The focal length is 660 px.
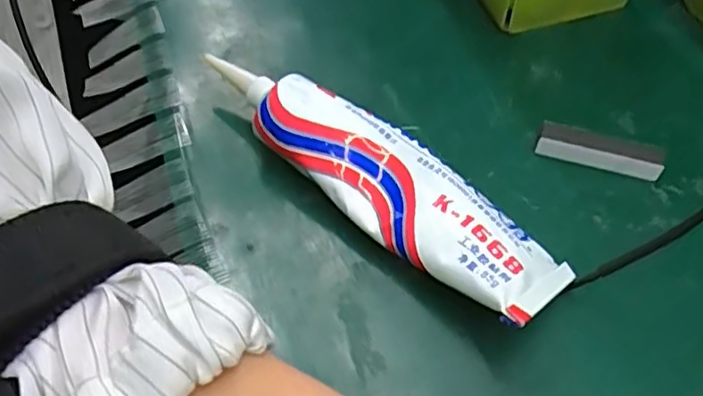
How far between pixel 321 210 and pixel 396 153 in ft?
0.133

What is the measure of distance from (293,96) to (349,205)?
52 mm

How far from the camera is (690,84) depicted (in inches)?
12.27

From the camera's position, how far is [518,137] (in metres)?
0.294

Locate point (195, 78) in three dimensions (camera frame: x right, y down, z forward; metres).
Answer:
(-0.074, -0.057, 0.312)

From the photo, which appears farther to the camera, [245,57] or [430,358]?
[245,57]

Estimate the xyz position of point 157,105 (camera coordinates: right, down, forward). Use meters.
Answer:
(-0.089, -0.042, 0.302)

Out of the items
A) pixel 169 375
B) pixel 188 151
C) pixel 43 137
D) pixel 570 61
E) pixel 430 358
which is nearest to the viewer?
pixel 169 375

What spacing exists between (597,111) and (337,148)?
0.417 ft

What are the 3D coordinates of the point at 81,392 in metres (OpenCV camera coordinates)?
(-0.048, 0.034, 0.116)

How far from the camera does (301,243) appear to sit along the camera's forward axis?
262 mm

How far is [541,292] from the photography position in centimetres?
22.8

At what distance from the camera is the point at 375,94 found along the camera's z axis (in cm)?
31.3

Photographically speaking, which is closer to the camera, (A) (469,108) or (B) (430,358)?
(B) (430,358)

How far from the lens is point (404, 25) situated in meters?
0.332

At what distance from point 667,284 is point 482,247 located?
77 mm

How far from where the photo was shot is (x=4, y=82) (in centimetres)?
14.4

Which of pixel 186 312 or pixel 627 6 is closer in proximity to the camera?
pixel 186 312

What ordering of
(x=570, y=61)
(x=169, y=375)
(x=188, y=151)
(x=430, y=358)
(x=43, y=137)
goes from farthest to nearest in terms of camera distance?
(x=570, y=61)
(x=188, y=151)
(x=430, y=358)
(x=43, y=137)
(x=169, y=375)

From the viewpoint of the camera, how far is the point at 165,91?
0.306 metres

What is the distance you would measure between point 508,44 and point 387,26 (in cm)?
6.1

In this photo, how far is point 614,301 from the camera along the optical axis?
0.805 ft
